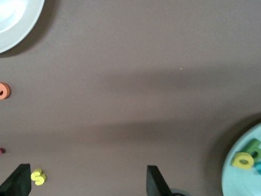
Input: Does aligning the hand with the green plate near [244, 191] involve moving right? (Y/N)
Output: Y
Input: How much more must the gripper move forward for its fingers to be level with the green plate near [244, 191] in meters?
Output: 0.131 meters
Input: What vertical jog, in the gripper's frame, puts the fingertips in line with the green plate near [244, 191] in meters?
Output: 0.104 meters down
